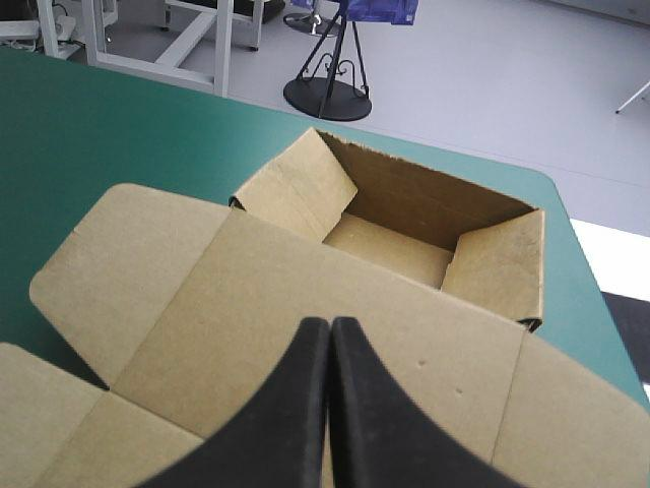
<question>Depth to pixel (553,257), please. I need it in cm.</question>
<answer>66.7cm.</answer>
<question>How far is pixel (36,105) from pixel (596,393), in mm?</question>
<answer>757mm.</answer>
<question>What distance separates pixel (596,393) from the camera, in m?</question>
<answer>0.385m.</answer>
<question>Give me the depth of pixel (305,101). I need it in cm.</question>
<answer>281.8cm.</answer>
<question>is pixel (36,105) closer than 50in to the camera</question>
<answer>Yes.</answer>
